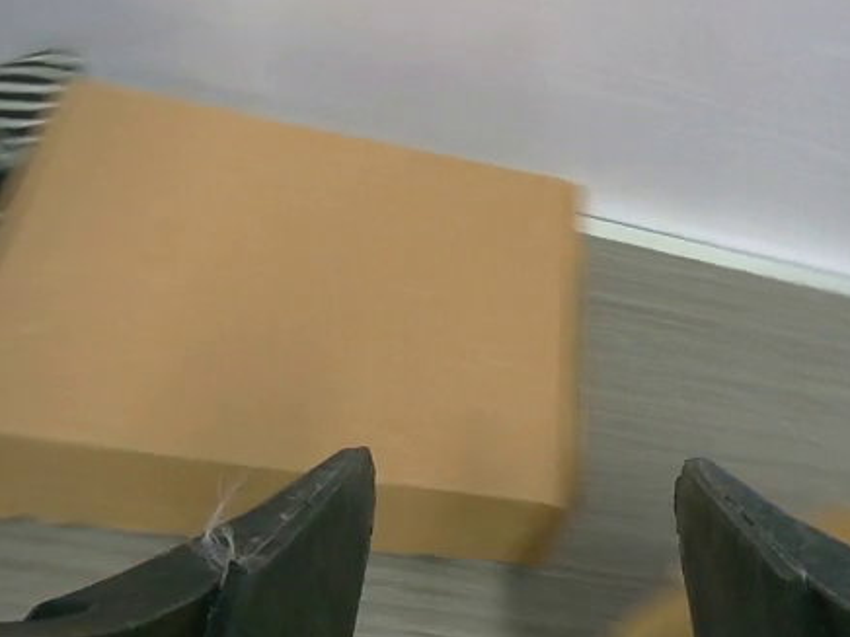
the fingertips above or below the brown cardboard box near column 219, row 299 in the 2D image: below
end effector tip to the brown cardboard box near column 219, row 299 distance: 0.230 metres
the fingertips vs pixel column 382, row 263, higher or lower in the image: lower
